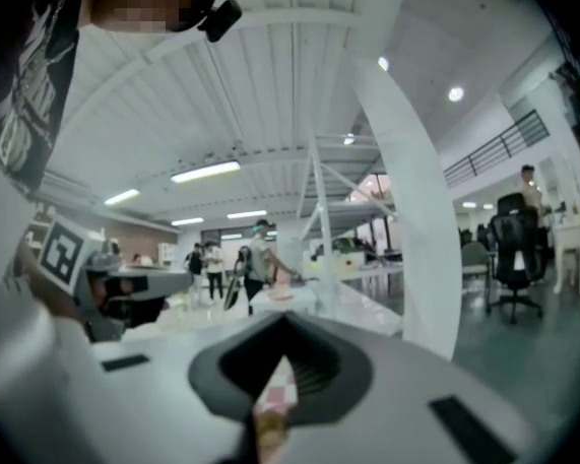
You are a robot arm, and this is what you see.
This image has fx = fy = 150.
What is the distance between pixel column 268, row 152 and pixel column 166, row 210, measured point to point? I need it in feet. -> 13.4 feet
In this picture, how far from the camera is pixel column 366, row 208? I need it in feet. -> 3.2 feet
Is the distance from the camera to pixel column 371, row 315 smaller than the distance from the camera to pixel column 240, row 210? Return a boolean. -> true
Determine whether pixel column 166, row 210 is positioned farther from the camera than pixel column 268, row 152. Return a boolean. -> true
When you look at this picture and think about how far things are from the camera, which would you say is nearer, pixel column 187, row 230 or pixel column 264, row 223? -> pixel column 264, row 223
